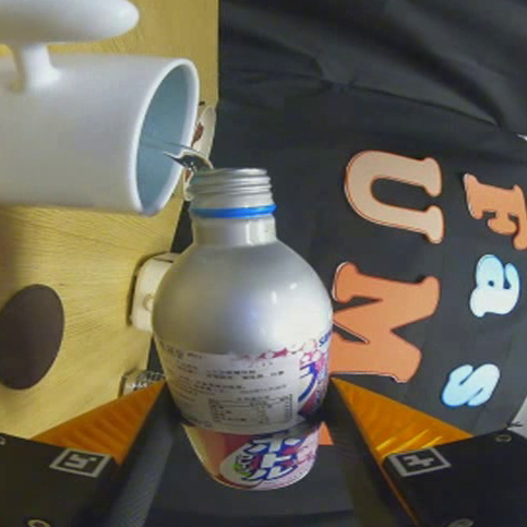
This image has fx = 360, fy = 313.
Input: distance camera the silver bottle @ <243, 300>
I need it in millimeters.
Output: 100mm
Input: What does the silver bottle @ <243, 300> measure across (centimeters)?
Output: 5.8cm
